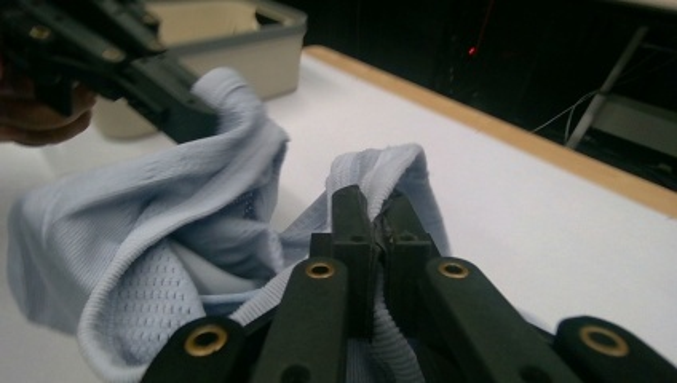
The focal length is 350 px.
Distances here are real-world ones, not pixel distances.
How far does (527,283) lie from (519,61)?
160.5 cm

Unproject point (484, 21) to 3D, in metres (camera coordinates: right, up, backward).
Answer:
(0.742, 0.859, -1.744)

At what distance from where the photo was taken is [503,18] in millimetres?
1637

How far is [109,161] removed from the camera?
32.0 centimetres

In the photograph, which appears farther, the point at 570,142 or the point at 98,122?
the point at 570,142

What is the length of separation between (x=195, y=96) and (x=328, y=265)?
0.11 m

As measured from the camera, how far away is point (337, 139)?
0.38 metres

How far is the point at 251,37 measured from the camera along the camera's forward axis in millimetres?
371

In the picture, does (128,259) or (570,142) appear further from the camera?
(570,142)

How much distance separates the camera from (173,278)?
0.317ft

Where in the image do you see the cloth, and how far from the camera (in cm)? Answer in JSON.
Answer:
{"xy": [158, 232], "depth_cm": 10.1}

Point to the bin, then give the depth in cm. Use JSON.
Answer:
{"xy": [264, 40], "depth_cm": 38.6}

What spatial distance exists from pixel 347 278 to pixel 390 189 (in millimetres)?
46

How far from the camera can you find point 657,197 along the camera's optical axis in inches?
15.19

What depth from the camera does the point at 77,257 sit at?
102 millimetres

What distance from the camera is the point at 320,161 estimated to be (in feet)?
1.14

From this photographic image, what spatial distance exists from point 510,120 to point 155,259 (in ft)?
5.88

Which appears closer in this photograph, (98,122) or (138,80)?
(138,80)

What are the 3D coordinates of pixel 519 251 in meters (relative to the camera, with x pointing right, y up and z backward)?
(0.145, -0.048, -0.275)
